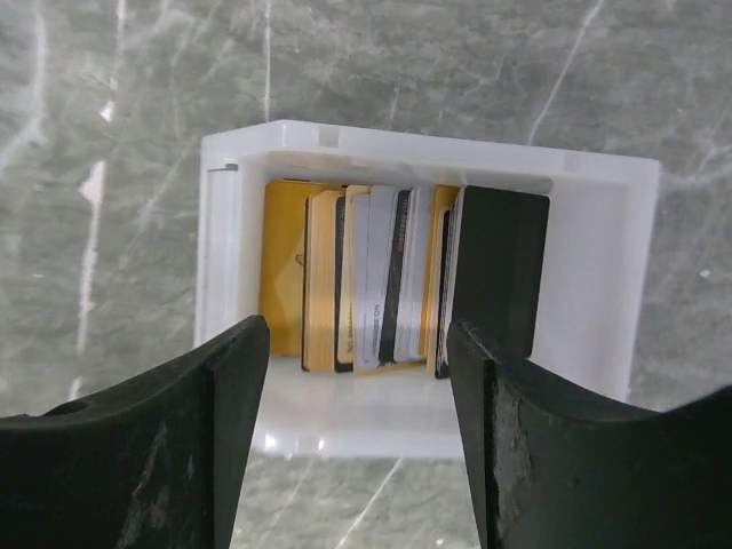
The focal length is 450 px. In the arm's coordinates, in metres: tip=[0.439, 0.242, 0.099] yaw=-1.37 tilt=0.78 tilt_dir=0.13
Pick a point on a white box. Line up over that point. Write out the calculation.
White box: at (400, 412)
Spot straight below the gripper: (358, 291)
Gap right in the picture ≈ 0.016 m
Gap up in the picture ≈ -0.045 m
Picture right, in the arm's axes = (cos(yaw), sin(yaw)) = (cos(-1.37), sin(-1.37)) = (0.199, -0.980)
Picture up, in the arm's axes = (-sin(yaw), cos(yaw)) = (0.980, 0.199)
Move = gap right * picture right + gap up * picture up = 0.016 * (0.199, -0.980) + (-0.045) * (0.980, 0.199) = (-0.041, -0.025) m
Goal = tip + move = (0.439, 0.242) + (-0.041, -0.025) = (0.398, 0.217) m
Distance to move = sqrt((-0.041)^2 + (-0.025)^2) = 0.048 m
Lined up before moving (within 0.02 m)? 0.048 >= 0.02, so no
